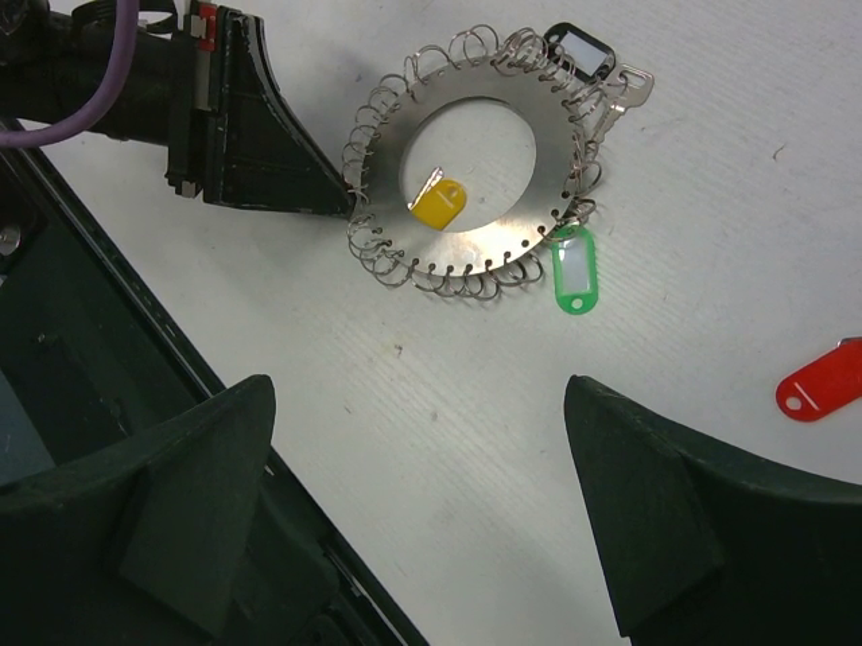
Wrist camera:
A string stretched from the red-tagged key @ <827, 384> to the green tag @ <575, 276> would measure 123 millimetres.
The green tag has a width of 22 millimetres.
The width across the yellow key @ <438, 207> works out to 31 millimetres.
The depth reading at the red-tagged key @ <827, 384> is 235 millimetres.
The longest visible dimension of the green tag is 48 millimetres.
